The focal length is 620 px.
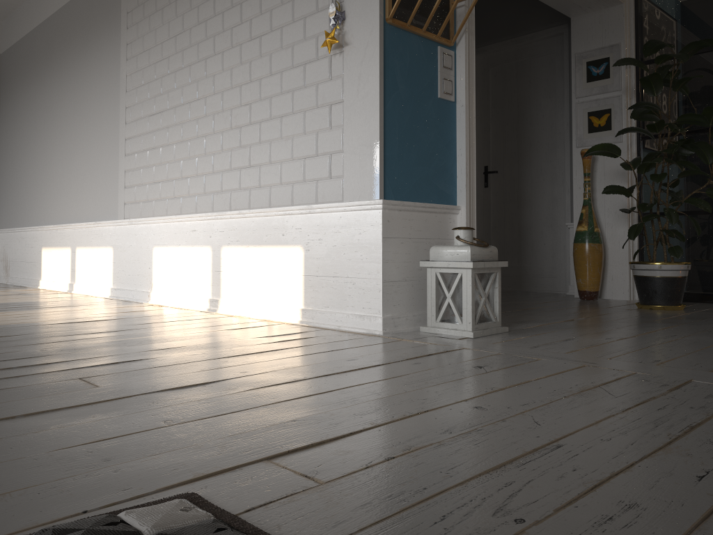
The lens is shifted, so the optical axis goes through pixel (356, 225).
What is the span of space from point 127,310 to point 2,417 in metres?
2.48

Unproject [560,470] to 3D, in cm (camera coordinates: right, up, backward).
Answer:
(35, -42, -105)

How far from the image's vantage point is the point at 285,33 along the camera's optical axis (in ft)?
10.6

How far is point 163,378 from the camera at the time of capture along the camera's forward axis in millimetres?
1791

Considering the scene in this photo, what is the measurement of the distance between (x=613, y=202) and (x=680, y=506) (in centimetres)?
407

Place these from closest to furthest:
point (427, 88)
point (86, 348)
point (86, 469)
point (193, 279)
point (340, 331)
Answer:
1. point (86, 469)
2. point (86, 348)
3. point (340, 331)
4. point (427, 88)
5. point (193, 279)

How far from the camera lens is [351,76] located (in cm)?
287

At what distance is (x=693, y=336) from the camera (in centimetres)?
266

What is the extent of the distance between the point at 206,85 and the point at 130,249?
149 cm

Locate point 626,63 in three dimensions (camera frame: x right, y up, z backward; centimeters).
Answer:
(177, 107, -405)

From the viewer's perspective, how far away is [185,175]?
3948mm

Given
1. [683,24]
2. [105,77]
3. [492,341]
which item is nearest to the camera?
[492,341]

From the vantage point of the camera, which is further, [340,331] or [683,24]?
[683,24]

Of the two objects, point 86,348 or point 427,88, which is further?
point 427,88

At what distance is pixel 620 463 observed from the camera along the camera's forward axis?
1.09 m

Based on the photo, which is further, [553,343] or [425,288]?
[425,288]

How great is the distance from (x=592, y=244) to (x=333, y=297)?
238cm

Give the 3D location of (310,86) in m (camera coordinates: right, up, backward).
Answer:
(-0.23, 0.70, -3.09)

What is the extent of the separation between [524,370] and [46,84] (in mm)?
5685

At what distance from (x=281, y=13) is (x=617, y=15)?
9.17 feet

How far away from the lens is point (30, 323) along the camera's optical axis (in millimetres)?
3115

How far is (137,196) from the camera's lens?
174 inches

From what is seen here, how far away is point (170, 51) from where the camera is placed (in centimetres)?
414
